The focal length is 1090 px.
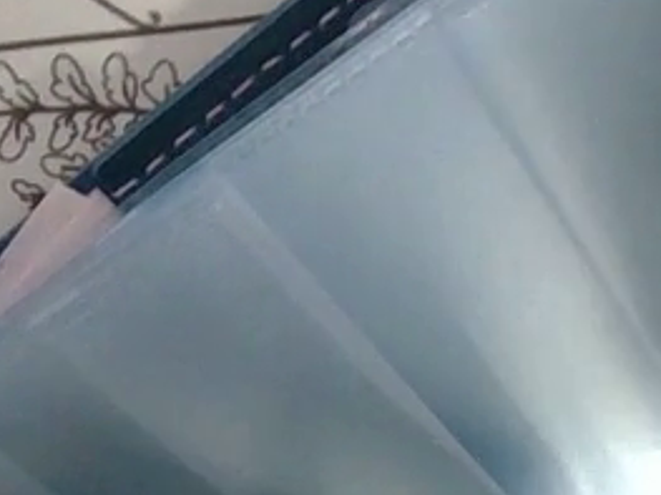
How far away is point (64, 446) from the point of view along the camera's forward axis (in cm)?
9.2

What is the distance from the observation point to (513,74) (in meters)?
0.093

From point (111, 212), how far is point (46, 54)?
0.014 m

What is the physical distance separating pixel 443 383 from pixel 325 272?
0.016m

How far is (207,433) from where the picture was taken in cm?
9.5

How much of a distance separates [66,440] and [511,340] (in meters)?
0.040

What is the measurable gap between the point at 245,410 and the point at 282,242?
0.015 meters

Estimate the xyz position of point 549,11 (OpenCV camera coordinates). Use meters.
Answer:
(0.019, -0.021, 0.093)

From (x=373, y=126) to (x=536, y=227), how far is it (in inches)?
0.72

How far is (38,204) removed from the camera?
9.0 cm

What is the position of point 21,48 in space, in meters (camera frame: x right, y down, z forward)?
(-0.024, -0.016, 0.086)

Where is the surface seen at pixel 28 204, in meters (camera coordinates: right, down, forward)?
(-0.024, -0.004, 0.090)

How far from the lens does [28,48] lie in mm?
87

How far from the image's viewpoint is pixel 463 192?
0.310ft

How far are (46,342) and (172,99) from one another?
0.072ft

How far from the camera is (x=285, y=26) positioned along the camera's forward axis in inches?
3.57

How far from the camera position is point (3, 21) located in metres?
0.085

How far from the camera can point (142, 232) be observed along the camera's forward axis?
0.089 meters
